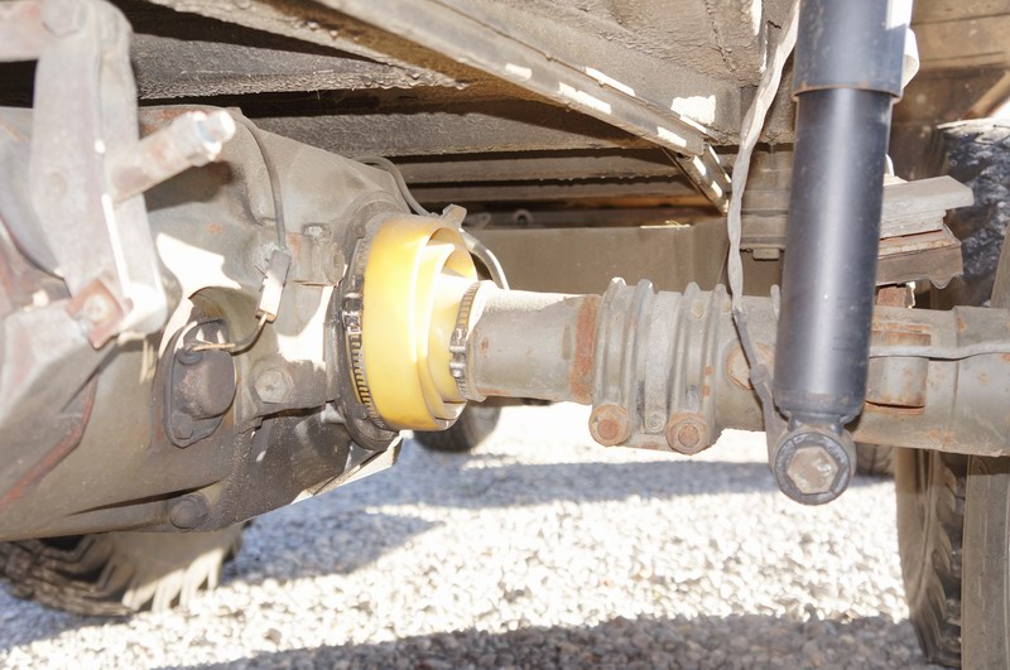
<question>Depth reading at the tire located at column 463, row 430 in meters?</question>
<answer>3.15</answer>
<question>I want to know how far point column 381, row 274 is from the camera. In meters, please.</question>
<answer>1.63</answer>
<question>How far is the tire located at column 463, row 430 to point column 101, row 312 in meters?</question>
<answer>1.84</answer>
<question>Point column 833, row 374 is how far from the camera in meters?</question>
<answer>1.42</answer>
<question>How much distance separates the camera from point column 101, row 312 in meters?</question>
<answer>1.35</answer>
